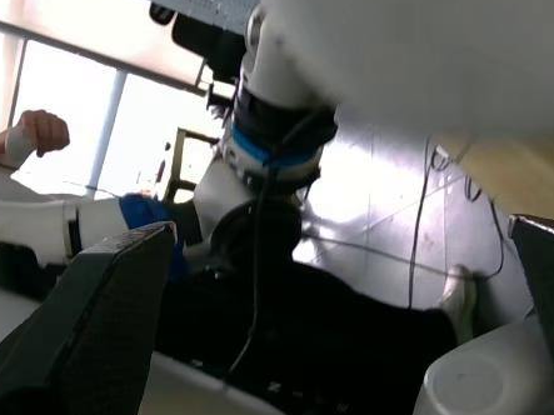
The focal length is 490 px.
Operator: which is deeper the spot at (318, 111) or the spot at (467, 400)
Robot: The spot at (467, 400) lies farther out.
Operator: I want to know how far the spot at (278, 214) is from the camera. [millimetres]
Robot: The spot at (278, 214) sits about 343 mm away.
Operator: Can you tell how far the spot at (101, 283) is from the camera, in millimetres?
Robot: 75 mm, roughly.
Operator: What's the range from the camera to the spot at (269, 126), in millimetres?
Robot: The depth is 293 mm.
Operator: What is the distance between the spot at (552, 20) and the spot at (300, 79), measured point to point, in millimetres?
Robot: I'd say 188 mm.
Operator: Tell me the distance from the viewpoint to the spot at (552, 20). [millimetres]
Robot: Its depth is about 86 mm.
